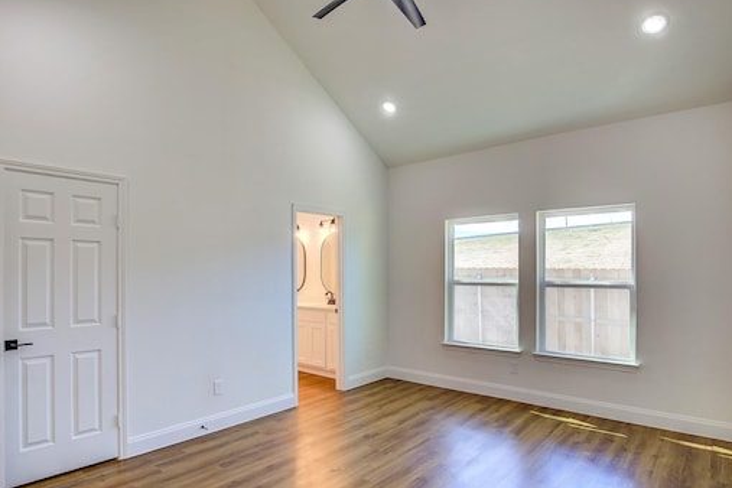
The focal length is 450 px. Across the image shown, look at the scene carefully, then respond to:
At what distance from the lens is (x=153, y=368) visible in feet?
11.7

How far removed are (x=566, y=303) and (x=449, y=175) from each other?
2.05 meters

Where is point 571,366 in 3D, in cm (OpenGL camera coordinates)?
(212, -128, -470)

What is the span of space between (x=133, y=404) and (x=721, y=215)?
5.19 m

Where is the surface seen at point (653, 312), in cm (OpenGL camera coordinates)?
(268, -65, -430)

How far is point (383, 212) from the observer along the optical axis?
6.21m

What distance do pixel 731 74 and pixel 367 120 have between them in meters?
3.40

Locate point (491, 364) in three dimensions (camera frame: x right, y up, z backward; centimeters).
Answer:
(146, -142, -524)

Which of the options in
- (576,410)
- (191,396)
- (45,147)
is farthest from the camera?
(576,410)

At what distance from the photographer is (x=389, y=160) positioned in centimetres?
616

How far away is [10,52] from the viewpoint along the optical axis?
2.93 m

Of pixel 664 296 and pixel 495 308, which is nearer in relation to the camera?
pixel 664 296

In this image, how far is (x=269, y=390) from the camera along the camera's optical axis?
14.8 feet

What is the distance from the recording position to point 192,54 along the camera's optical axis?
4005mm

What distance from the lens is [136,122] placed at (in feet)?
11.8

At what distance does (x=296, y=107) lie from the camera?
495cm

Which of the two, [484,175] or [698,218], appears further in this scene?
[484,175]

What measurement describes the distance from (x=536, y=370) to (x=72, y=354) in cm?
443

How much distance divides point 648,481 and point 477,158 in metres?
3.63

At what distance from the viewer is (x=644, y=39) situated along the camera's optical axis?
3745 millimetres

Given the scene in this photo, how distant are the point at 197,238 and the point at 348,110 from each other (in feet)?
8.38

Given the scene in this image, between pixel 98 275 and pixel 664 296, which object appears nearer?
pixel 98 275

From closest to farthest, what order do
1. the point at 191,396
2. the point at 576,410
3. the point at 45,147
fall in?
the point at 45,147 → the point at 191,396 → the point at 576,410
